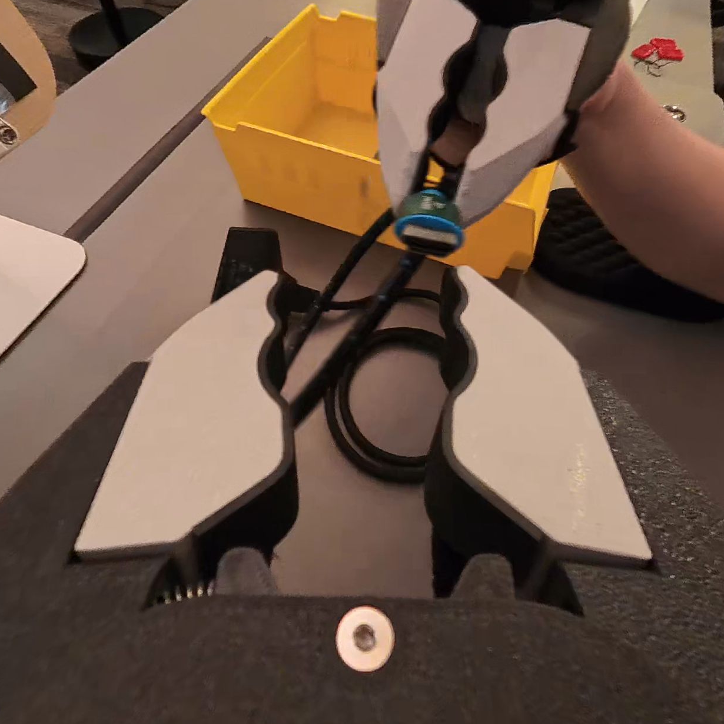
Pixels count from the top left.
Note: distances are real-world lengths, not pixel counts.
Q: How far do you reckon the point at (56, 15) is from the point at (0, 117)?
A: 2379 mm
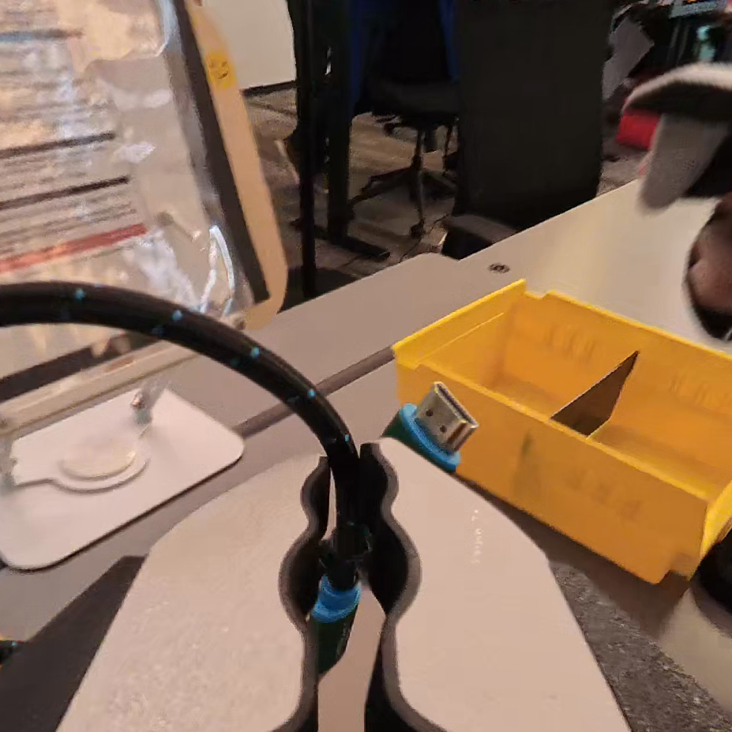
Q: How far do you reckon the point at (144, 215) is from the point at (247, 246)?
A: 89 mm
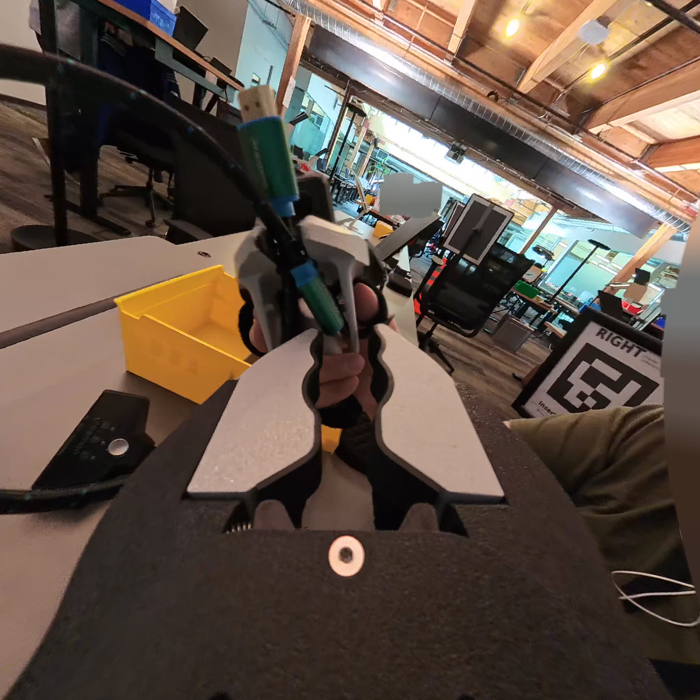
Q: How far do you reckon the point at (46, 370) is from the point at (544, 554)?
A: 464 mm
